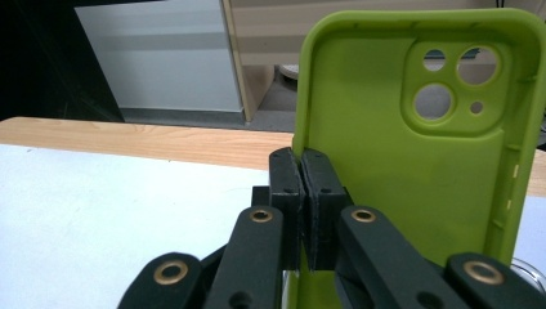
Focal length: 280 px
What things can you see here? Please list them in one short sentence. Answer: I can see a black gripper, a green phone case, and a white tabletop with a wooden edge.
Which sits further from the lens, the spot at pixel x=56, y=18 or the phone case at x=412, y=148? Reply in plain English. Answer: The spot at pixel x=56, y=18 is more distant.
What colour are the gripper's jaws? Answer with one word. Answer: Black
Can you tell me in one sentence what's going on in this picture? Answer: A black robotic gripper is in front of an upright green phone case at a table with a white surface and a wooden edge.
